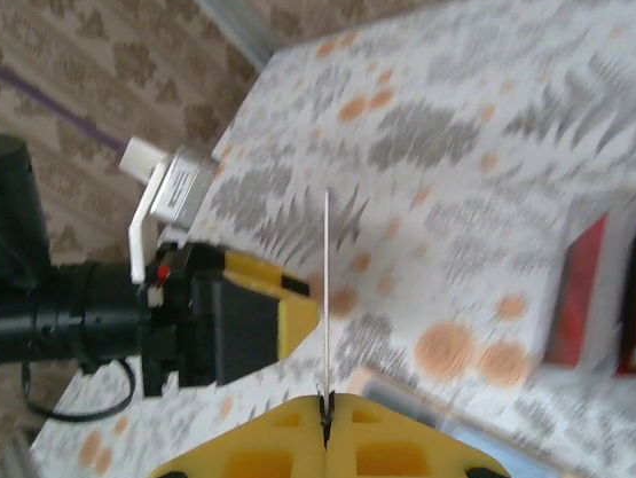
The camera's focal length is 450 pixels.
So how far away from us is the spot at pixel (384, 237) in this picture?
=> 0.396 m.
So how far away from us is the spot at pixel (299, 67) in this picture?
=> 0.686 m.
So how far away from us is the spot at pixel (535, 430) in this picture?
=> 0.248 m.
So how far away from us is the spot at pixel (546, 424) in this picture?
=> 0.246 m.
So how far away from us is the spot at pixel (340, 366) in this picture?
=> 0.354 m.
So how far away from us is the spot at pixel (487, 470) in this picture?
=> 0.061 m.
